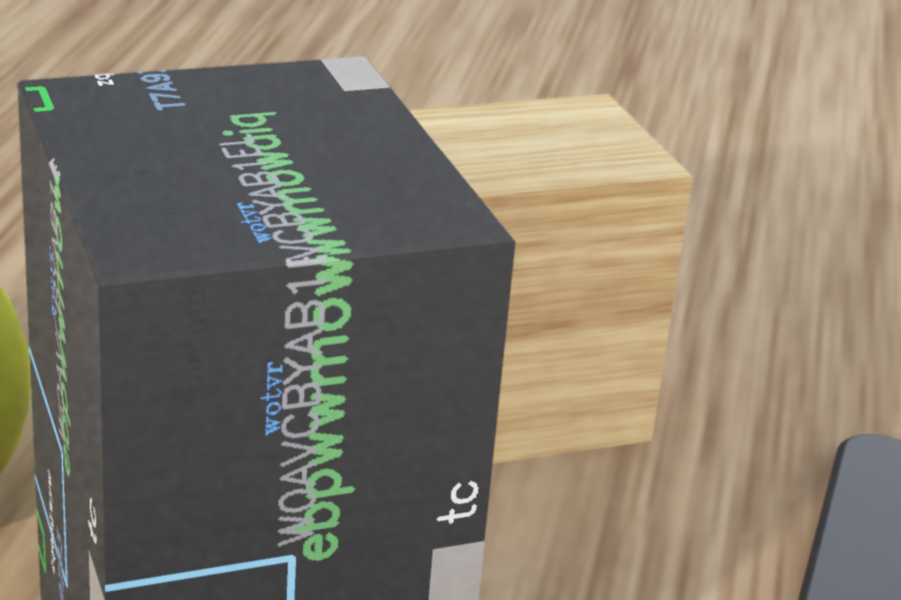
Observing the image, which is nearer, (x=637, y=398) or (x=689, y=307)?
(x=637, y=398)

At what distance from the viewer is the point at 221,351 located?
0.284 m

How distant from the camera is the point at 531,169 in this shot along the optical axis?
1.438 ft

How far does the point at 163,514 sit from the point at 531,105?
0.679 ft

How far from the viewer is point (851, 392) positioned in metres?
0.508

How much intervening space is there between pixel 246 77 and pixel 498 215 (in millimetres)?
103

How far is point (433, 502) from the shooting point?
1.029 feet

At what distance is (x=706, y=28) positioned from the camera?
0.745 meters

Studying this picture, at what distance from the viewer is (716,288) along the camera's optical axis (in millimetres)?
554

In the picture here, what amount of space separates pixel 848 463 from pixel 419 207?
202 millimetres

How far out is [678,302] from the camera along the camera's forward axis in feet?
1.788

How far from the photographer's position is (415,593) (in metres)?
0.322

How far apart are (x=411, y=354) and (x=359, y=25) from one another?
0.440 m

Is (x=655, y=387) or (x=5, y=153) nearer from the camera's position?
(x=655, y=387)

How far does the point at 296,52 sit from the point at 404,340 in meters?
0.412

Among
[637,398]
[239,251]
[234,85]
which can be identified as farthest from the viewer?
[637,398]

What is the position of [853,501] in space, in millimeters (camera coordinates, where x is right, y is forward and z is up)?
(98, 448, -49)

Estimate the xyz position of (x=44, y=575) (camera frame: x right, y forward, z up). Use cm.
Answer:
(-8.4, 37.9, -5.7)

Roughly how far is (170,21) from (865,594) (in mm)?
397

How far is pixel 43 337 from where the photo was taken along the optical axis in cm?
33.7

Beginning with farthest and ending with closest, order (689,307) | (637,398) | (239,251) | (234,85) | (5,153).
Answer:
(5,153) → (689,307) → (637,398) → (234,85) → (239,251)

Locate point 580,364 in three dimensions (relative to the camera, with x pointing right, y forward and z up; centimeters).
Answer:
(3.2, 45.8, -1.6)

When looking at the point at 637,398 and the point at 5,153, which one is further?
the point at 5,153
